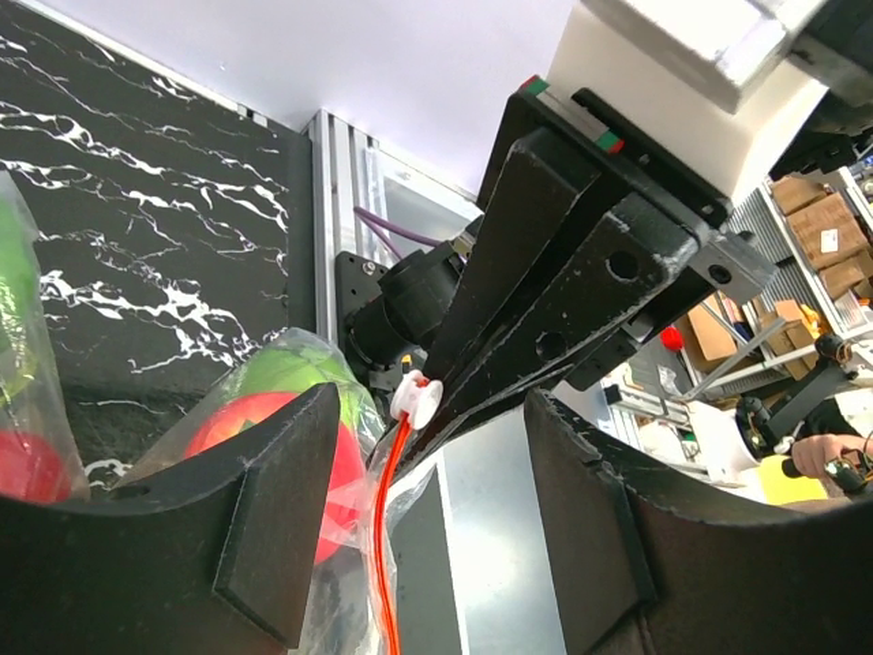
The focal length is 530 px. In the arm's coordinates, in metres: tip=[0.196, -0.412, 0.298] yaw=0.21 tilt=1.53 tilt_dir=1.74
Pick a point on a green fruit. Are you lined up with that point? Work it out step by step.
Green fruit: pixel (293, 366)
Spot straight below the gripper: (126, 576)
Error right in the picture ~ 0.017 m
Error up in the picture ~ 0.087 m
Picture right, in the arm's axes = (cos(yaw), sin(yaw)) = (cos(0.21), sin(0.21)) = (0.978, 0.208)
Picture up, in the arm's axes = (-sin(yaw), cos(yaw)) = (-0.208, 0.978)
Move = error right * picture right + error up * picture up = 0.017 * (0.978, 0.208) + 0.087 * (-0.208, 0.978) = (-0.001, 0.089) m
Goal = tip + move = (0.196, -0.412) + (-0.001, 0.089) = (0.195, -0.323) m
Length of the move = sqrt((-0.001)**2 + 0.089**2) = 0.089 m
Lined up (within 0.02 m)? 0.089 >= 0.02, so no
